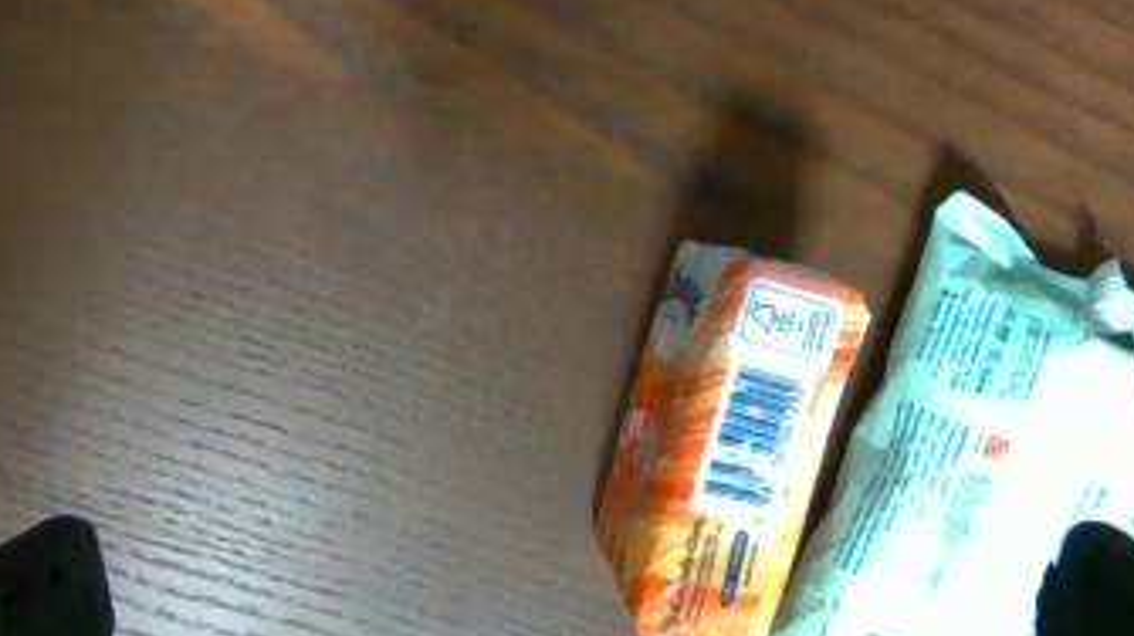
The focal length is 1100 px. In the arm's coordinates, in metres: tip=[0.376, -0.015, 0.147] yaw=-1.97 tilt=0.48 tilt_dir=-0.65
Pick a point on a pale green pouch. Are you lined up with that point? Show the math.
Pale green pouch: pixel (1057, 417)
Spot straight below the gripper: (475, 345)
Error right in the picture ≈ 0.123 m
Error up in the picture ≈ -0.011 m
Picture right, in the arm's axes = (cos(yaw), sin(yaw)) = (cos(-1.97), sin(-1.97)) = (-0.389, -0.921)
Picture up, in the arm's axes = (-sin(yaw), cos(yaw)) = (0.921, -0.389)
Move = error right * picture right + error up * picture up = 0.123 * (-0.389, -0.921) + (-0.011) * (0.921, -0.389) = (-0.058, -0.109) m
Target = tip + move = (0.376, -0.015) + (-0.058, -0.109) = (0.318, -0.124) m
Length of the move = sqrt((-0.058)^2 + (-0.109)^2) = 0.123 m
Lined up (within 0.02 m)? 0.123 >= 0.02, so no
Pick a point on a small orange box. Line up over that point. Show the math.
Small orange box: pixel (756, 329)
Spot straight below the gripper: (475, 345)
Error right in the picture ≈ 0.049 m
Error up in the picture ≈ 0.010 m
Picture right, in the arm's axes = (cos(yaw), sin(yaw)) = (cos(-1.97), sin(-1.97)) = (-0.389, -0.921)
Picture up, in the arm's axes = (-sin(yaw), cos(yaw)) = (0.921, -0.389)
Move = error right * picture right + error up * picture up = 0.049 * (-0.389, -0.921) + 0.010 * (0.921, -0.389) = (-0.010, -0.049) m
Target = tip + move = (0.376, -0.015) + (-0.010, -0.049) = (0.366, -0.064) m
Length of the move = sqrt((-0.010)^2 + (-0.049)^2) = 0.050 m
Lined up before the move (within 0.02 m)? 0.050 >= 0.02, so no
